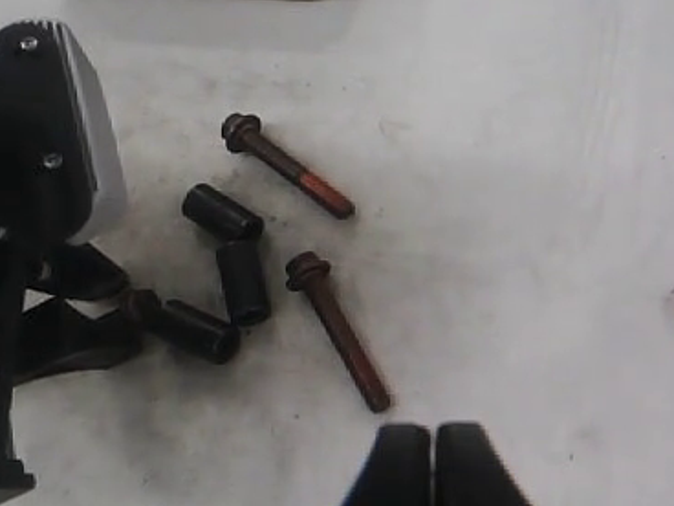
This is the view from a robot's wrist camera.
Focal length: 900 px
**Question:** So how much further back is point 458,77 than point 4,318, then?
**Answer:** approximately 10.4 centimetres

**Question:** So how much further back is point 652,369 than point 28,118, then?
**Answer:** approximately 5.1 centimetres

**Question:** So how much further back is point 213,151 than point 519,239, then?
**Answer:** approximately 6.5 centimetres

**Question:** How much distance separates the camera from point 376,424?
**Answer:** approximately 36.7 centimetres

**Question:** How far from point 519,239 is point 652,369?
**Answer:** approximately 7.6 centimetres

